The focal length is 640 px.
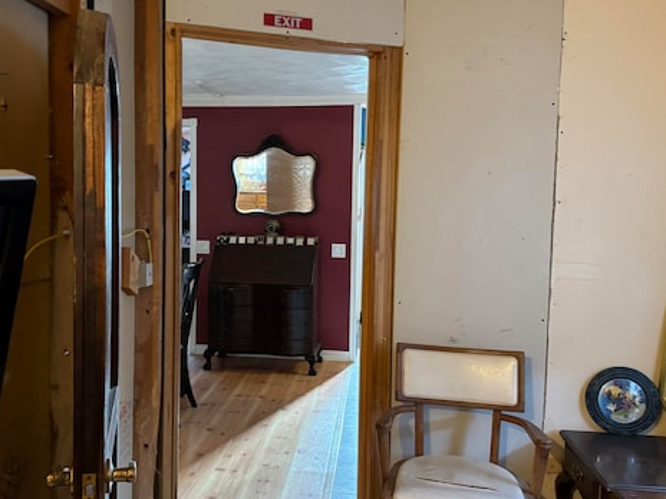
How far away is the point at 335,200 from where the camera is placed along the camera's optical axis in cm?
558

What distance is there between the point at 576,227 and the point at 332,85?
2.77 m

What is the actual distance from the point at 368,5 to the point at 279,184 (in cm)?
315

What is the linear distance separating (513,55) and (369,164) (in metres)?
0.68

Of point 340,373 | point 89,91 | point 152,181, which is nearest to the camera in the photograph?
point 89,91

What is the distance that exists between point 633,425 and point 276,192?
3.61 metres

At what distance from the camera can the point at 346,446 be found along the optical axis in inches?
151

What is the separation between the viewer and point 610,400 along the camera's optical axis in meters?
2.55

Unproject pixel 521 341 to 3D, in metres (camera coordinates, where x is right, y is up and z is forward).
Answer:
(0.74, -0.37, 2.61)

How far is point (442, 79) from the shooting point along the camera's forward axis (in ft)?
8.38

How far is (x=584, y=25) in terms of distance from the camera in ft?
8.16

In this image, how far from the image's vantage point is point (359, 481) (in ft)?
8.83

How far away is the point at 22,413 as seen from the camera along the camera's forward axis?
1.48 metres

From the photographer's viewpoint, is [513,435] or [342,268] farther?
[342,268]

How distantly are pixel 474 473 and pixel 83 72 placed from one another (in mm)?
1925

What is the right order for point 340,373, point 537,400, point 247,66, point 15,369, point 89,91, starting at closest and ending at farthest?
point 89,91, point 15,369, point 537,400, point 247,66, point 340,373

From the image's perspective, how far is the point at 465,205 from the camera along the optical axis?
259 centimetres

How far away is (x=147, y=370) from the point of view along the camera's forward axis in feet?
7.39

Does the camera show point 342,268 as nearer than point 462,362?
No

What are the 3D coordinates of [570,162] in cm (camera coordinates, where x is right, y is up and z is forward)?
(91, 34, 255)

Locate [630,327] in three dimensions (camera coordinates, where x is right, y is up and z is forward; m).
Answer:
(1.14, -0.30, 2.58)

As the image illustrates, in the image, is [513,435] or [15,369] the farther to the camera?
[513,435]

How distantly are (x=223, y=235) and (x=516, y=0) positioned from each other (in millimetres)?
3524
